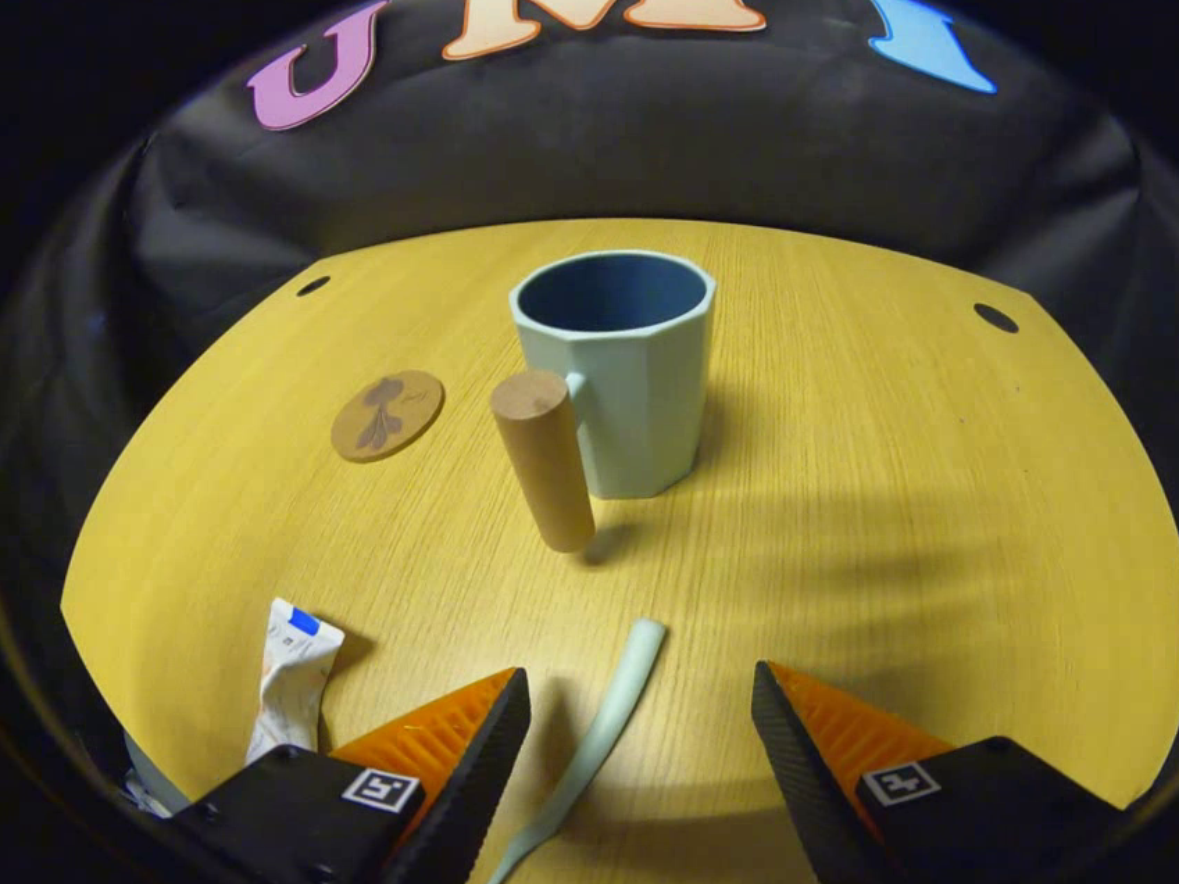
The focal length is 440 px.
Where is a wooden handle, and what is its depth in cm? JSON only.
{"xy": [545, 458], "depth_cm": 12.4}
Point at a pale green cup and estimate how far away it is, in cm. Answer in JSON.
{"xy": [625, 369], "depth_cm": 13.9}
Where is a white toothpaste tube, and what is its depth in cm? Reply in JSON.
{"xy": [290, 673], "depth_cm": 12.7}
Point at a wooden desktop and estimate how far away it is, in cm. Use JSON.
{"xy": [932, 534], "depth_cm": 18.9}
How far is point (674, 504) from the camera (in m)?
0.206
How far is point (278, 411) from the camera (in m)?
0.264
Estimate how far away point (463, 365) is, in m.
0.275
